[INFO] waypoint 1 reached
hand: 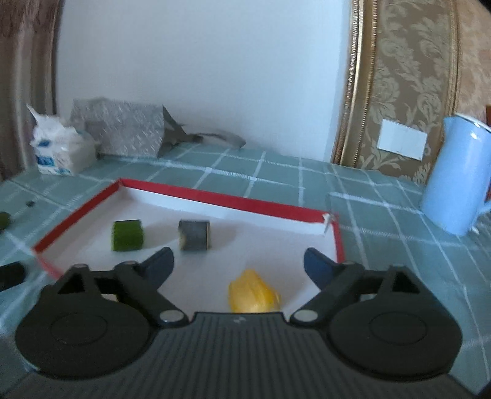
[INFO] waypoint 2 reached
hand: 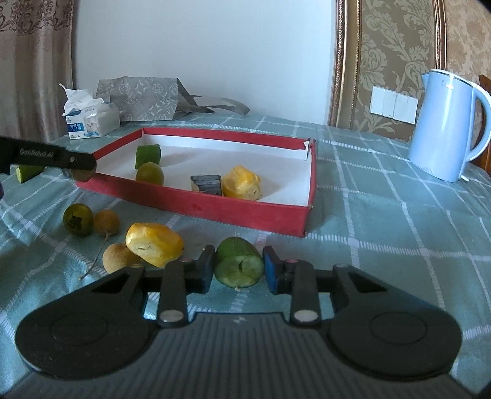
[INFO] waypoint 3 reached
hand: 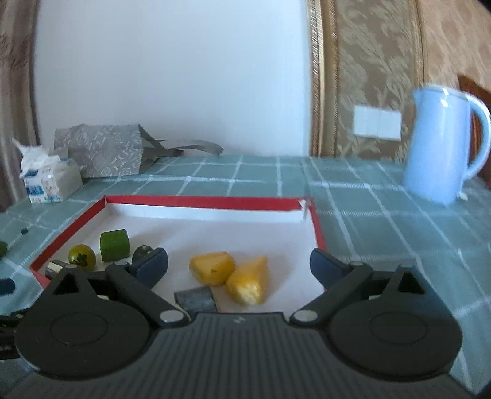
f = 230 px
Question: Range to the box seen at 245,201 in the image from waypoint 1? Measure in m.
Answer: 0.300

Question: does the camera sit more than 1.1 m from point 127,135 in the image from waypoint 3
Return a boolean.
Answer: False

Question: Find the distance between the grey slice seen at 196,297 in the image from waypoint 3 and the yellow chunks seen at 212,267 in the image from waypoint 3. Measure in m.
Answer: 0.045

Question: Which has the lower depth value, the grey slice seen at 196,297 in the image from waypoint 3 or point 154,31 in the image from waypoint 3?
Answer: grey slice seen at 196,297 in the image from waypoint 3

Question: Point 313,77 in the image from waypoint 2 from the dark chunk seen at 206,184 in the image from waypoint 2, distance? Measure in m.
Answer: 0.675

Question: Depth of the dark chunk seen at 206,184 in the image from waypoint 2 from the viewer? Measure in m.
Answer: 0.226

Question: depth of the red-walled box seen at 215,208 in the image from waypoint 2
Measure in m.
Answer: 0.215

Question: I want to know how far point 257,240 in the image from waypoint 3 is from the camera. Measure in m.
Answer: 0.274

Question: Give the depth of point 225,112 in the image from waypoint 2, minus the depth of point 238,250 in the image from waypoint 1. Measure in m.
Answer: 0.392

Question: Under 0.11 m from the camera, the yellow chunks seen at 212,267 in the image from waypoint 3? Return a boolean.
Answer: False

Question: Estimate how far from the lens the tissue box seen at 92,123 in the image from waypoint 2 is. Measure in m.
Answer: 0.465

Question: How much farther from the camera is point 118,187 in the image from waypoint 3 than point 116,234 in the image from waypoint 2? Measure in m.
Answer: 0.241

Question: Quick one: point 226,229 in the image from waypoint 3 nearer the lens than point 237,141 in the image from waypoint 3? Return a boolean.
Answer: True

